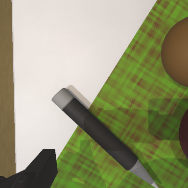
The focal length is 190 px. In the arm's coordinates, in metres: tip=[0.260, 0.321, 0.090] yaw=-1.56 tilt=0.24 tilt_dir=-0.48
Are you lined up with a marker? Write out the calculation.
Marker: pixel (101, 134)
Going straight down, the gripper lands at: (118, 129)
Error right in the picture ≈ -0.019 m
Error up in the picture ≈ 0.001 m
Picture right, in the arm's axes = (cos(yaw), sin(yaw)) = (cos(-1.56), sin(-1.56)) = (0.011, -1.000)
Picture up, in the arm's axes = (-sin(yaw), cos(yaw)) = (1.000, 0.011)
Move = error right × picture right + error up × picture up = -0.019 × (0.011, -1.000) + 0.001 × (1.000, 0.011) = (0.001, 0.019) m
Goal = tip + move = (0.260, 0.321) + (0.001, 0.019) = (0.261, 0.340) m
Distance to move = √(0.001² + 0.019²) = 0.019 m
Lined up (within 0.02 m)? 0.019 < 0.02, so yes
